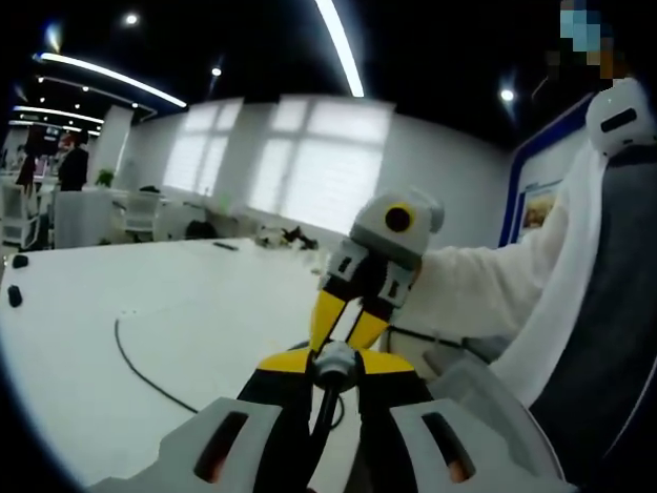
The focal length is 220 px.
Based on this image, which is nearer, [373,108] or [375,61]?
[375,61]

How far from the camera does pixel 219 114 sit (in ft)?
9.41

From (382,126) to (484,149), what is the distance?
4.221 ft

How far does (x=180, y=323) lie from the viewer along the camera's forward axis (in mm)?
457

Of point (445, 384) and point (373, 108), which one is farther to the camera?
point (373, 108)

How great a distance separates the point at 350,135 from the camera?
95.54 inches

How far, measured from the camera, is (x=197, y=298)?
61.3cm

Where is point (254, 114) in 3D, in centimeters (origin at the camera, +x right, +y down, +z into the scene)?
(-108.1, -193.5, 271.4)

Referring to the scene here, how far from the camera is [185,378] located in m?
0.30

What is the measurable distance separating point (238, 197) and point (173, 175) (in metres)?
1.70

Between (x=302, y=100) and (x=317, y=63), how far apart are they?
59.1 centimetres

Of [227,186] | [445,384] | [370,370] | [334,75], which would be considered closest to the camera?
[370,370]

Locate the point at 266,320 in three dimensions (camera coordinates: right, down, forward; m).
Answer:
(-0.191, 0.225, 0.639)

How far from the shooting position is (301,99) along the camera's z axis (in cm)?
253.7

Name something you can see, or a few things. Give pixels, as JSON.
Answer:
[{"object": "cable gland", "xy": [336, 363]}]

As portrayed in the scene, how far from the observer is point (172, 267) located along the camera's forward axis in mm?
754

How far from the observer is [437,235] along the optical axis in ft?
7.39

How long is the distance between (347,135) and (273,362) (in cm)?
274.3
